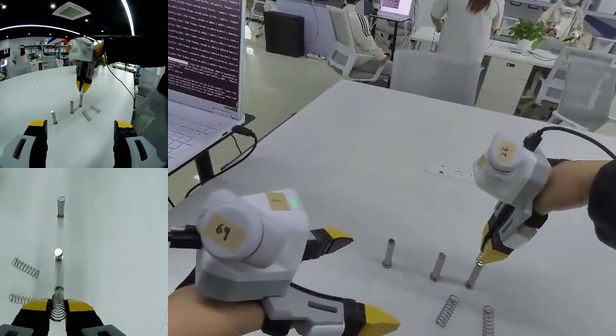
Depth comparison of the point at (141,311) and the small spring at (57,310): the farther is the point at (141,311).
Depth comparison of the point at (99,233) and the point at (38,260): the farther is the point at (99,233).
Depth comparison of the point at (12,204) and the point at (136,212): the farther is the point at (136,212).
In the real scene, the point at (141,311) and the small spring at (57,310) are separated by 233 millimetres, point to point.
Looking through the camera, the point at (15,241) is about 189 millimetres away.
